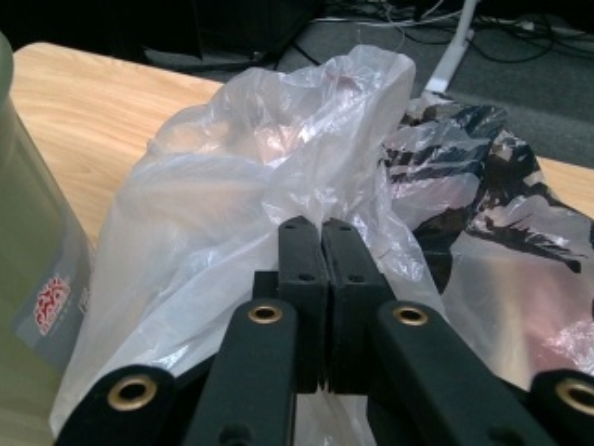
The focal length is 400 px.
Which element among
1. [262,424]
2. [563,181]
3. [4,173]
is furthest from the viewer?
[563,181]

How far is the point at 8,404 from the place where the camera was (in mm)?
169

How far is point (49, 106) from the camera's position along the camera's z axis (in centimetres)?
45.5

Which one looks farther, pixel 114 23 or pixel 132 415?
pixel 114 23

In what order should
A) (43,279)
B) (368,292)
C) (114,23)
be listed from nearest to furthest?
(368,292) → (43,279) → (114,23)

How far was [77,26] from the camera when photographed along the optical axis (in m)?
1.358

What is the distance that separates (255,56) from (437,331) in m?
1.699

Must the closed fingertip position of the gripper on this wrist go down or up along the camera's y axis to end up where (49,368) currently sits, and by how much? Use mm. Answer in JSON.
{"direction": "down", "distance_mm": 61}

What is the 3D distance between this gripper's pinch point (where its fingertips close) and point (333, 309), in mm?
33

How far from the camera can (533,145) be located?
130.8cm

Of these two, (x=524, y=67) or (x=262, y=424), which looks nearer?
(x=262, y=424)

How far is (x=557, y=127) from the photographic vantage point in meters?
1.358

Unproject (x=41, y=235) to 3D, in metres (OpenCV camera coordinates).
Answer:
(-0.113, 0.005, 0.172)

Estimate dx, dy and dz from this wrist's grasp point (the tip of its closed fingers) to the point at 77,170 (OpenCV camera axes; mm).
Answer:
(-222, -61, 276)

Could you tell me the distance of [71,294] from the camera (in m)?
0.196

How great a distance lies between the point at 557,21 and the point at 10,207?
2.068 m

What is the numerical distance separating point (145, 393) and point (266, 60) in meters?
1.698

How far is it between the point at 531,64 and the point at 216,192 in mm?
1797

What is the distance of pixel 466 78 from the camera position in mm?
1538

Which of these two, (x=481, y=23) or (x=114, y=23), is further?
(x=481, y=23)

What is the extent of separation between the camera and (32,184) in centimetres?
16.8

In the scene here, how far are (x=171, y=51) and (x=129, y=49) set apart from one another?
0.156 metres

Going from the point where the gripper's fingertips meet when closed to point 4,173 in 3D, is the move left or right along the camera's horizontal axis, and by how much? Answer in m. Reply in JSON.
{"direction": "left", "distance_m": 0.115}

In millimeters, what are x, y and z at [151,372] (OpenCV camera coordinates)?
(-22, 22, 59)

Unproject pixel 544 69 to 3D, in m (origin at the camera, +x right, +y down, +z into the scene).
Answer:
(0.931, -0.577, 1.552)

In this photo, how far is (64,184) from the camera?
0.377 m

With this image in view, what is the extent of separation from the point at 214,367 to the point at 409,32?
76.66 inches
